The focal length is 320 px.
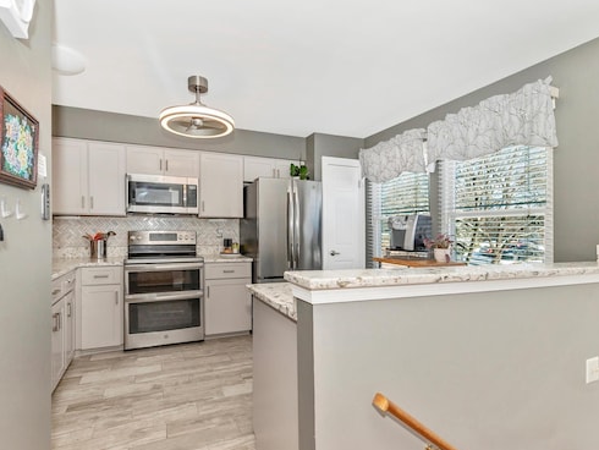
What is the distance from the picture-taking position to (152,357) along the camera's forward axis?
3.21 m

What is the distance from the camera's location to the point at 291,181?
396 centimetres

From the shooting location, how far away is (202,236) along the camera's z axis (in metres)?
4.13

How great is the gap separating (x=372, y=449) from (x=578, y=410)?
4.23 ft

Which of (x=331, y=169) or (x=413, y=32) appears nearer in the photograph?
(x=413, y=32)

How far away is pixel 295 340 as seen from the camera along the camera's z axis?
138cm

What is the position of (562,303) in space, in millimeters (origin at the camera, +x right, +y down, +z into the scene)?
(1285, 388, 1706)

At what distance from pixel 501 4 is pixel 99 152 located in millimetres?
3647

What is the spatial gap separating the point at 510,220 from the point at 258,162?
2777 millimetres

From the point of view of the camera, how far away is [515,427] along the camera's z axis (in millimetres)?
1566

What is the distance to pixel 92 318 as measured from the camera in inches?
124

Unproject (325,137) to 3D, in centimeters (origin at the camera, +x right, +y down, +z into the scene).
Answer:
(32, -115, 427)

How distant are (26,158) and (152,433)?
188 centimetres

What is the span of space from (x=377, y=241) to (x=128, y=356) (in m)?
3.19

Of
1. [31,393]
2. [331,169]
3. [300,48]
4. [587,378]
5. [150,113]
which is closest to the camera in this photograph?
[31,393]

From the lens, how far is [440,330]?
1.35 metres

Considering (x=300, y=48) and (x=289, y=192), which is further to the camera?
(x=289, y=192)

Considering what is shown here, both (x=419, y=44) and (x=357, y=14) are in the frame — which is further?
(x=419, y=44)

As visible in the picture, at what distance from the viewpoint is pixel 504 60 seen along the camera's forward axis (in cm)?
247

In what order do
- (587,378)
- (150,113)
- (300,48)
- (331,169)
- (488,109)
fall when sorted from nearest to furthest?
1. (587,378)
2. (300,48)
3. (488,109)
4. (150,113)
5. (331,169)

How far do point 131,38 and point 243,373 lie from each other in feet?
9.21

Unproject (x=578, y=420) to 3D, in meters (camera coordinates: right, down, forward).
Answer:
(1.43, 1.01, 1.80)

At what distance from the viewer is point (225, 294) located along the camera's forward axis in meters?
3.79
